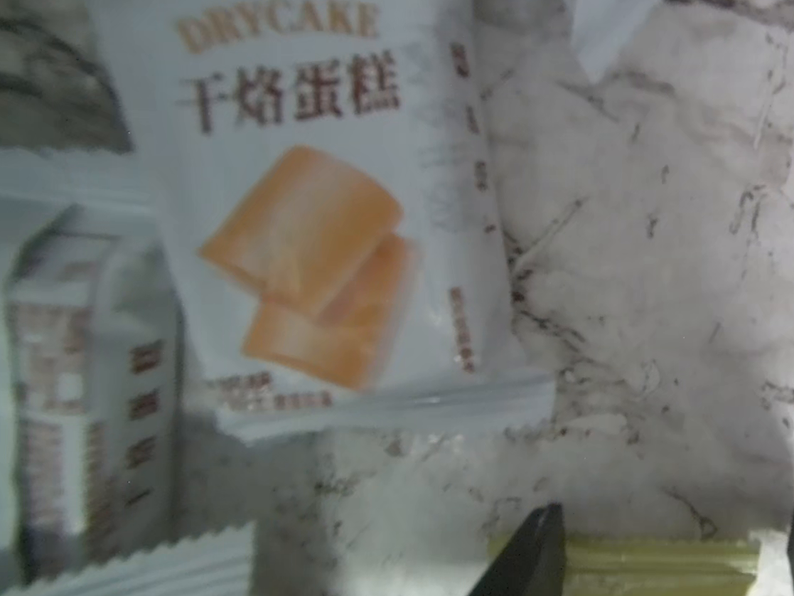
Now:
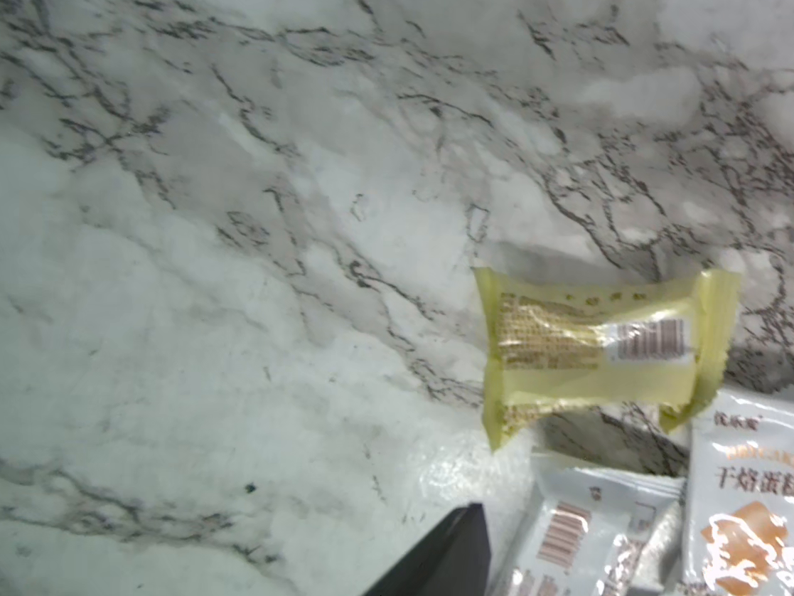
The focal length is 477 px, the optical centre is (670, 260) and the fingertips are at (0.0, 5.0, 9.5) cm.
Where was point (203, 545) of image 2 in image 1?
out of view
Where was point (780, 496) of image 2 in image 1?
[353, 120]
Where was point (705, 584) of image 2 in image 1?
[263, 374]
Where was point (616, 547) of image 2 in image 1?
out of view
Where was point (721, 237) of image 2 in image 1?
out of view
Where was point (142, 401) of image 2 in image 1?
out of view
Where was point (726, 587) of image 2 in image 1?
[315, 373]
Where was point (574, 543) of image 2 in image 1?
out of view
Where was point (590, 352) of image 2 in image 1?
out of view
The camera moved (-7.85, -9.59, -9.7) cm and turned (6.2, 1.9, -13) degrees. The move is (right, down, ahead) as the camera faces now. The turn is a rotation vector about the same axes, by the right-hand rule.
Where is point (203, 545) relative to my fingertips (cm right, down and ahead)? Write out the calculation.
In image 1: out of view, so can't triangulate
Depth by eye ≈ 16.2 cm
Right of the camera ≈ -16.0 cm
Down from the camera ≈ 9.1 cm
From the fingertips = (right, down, depth) − fingertips = (-16.0, 9.1, 16.2) − (0.0, 5.0, 9.5) = (-16.0, 4.1, 6.7) cm
Between the fingers? no
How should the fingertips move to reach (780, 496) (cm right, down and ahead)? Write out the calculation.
In image 1: (353, 120)
Lens distortion: small
With the camera's turn undone = (353, 120) rotated by (-6.2, -1.9, 13) degrees = (375, 104)
Disparity in x = 375 − 780 = -405 px
Pixels from centre = 375 − 670 = -295 px
Depth = (focal length × move right − pixels from centre × move ahead) ÷ disparity = (477 × (-7.85) − (-295) × (-9.7)) ÷ (-405) = (-3744.45 − 2861.5) ÷ (-405) = -6605.95 ÷ (-405) = 16.3 cm
Right of the camera ≈ 3.8 cm
Down from the camera ≈ 7.5 cm
From the fingertips = (right, down, depth) − fingertips = (3.8, 7.5, 16.3) − (0.0, 5.0, 9.5) = (3.8, 2.5, 6.8) cm
Between the fingers? no
